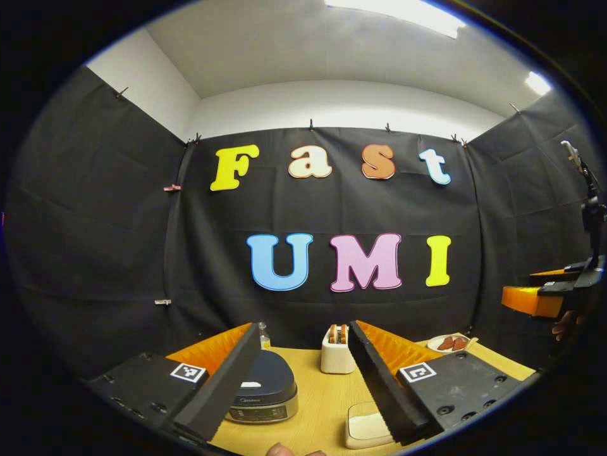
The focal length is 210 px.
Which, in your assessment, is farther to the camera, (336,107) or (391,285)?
(336,107)

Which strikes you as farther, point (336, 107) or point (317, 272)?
point (336, 107)

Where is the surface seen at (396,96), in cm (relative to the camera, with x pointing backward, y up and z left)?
(-122.4, 124.6, -75.4)

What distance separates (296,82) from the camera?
1401 millimetres

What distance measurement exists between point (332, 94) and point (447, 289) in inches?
68.77

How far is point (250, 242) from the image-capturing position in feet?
3.443

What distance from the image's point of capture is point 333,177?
42.29 inches

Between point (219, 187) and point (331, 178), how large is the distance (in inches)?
26.51

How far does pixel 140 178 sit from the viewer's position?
832 millimetres

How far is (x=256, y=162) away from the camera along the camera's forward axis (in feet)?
3.859

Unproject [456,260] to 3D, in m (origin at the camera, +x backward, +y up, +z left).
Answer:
(-0.866, -0.196, -0.828)

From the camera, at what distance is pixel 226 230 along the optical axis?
1086 mm

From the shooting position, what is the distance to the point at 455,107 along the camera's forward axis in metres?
1.124

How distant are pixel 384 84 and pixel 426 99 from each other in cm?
41.0

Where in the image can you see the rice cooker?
(266, 396)

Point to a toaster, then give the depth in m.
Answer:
[336, 351], 0.571 m

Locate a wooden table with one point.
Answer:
[317,406]

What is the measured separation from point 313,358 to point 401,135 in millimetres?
1473

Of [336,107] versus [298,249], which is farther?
[336,107]

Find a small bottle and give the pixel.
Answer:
(264,336)

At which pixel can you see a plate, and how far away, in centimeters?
(449,343), 57.1 centimeters

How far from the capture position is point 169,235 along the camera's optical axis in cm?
102.3
